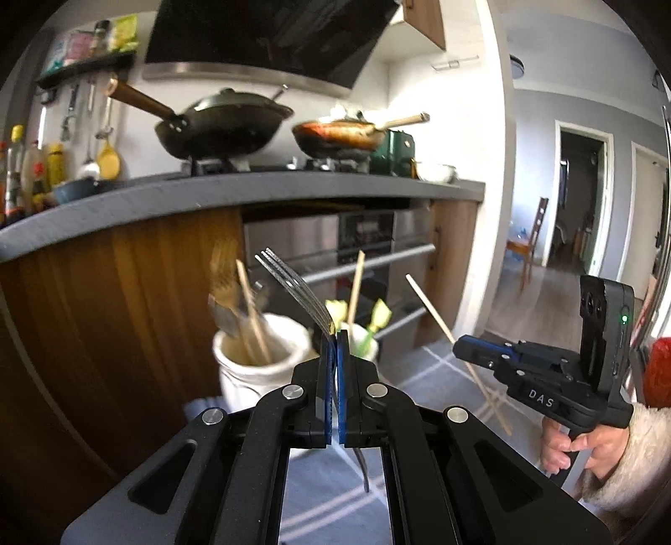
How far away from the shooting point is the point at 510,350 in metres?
0.189

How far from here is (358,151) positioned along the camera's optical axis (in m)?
0.750

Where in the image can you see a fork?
(293, 289)

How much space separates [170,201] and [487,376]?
0.566 metres

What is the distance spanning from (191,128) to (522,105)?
12.741ft

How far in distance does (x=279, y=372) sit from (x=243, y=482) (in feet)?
0.496

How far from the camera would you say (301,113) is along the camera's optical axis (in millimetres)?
953

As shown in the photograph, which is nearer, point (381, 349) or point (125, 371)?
point (125, 371)

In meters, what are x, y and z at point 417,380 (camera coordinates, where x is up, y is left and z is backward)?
(-0.164, -0.129, -0.374)

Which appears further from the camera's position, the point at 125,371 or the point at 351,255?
the point at 351,255

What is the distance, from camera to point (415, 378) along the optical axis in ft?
1.245

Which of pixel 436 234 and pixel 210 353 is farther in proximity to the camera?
pixel 436 234

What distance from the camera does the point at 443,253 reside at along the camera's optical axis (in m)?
0.901

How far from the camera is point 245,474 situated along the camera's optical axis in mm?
44

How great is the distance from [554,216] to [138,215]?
383.4 cm

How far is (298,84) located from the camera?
33.64 inches

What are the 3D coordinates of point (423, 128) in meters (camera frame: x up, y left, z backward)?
(0.766, -0.452, -1.114)

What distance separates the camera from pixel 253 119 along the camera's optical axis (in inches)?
19.24
